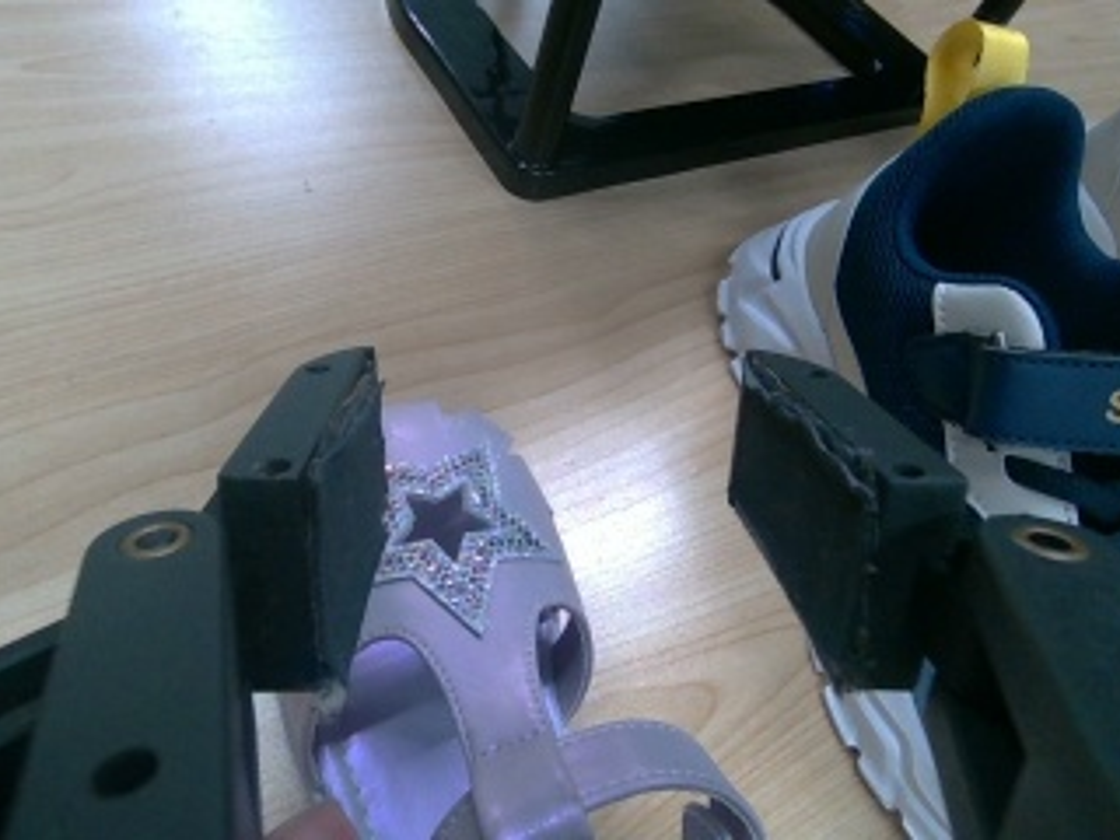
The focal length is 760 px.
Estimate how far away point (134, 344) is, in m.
0.22
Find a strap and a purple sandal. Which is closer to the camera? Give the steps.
Strap: at (1107, 404), depth ≈ 15.6 cm
Purple sandal: at (530, 771), depth ≈ 11.4 cm
Depths: 11.4 < 15.6
Closer to the camera: purple sandal
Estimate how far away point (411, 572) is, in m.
0.15
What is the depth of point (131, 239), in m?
0.24
